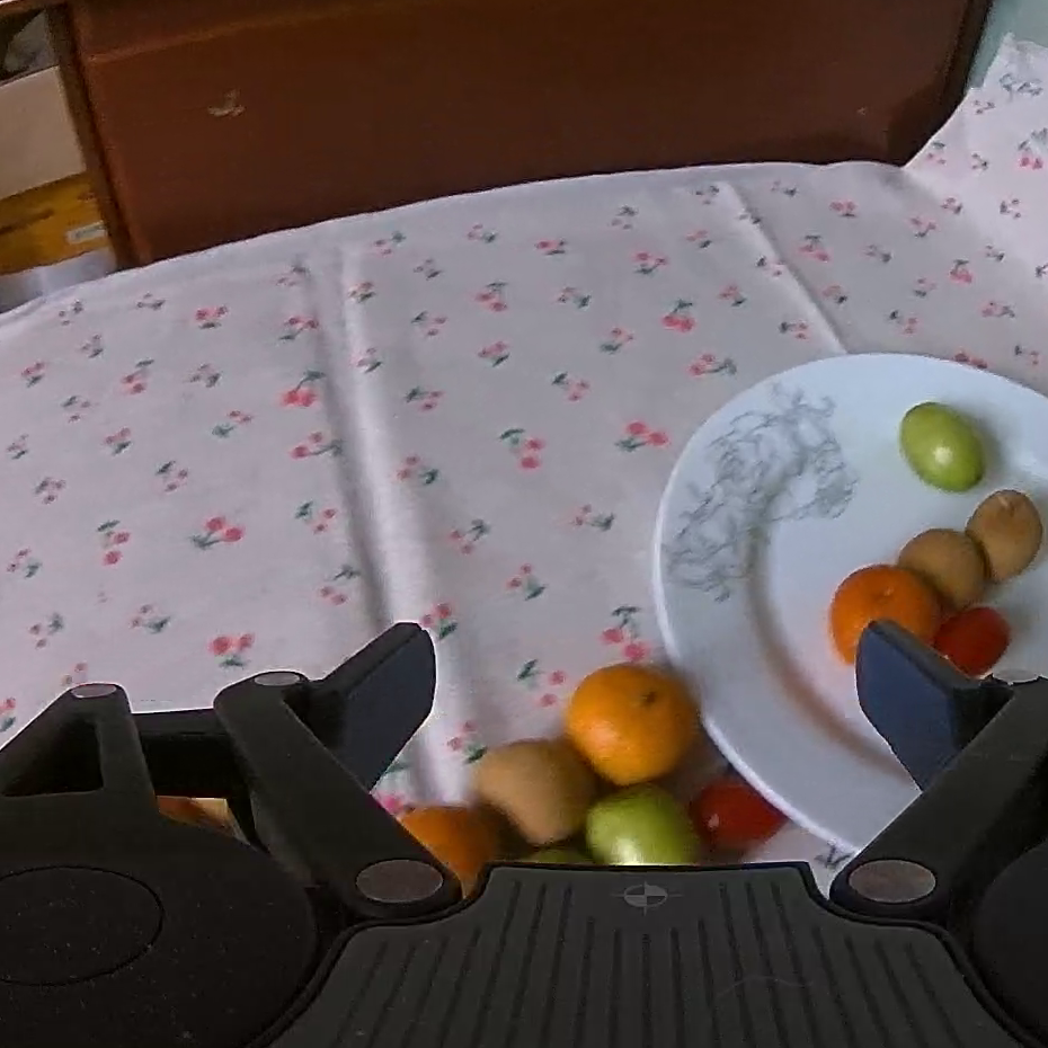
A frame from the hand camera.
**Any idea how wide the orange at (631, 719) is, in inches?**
1.3 in

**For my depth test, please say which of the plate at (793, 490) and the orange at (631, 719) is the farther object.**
the plate

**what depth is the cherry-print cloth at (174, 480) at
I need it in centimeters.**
27.1 cm

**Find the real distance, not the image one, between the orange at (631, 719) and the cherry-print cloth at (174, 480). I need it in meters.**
0.188 m

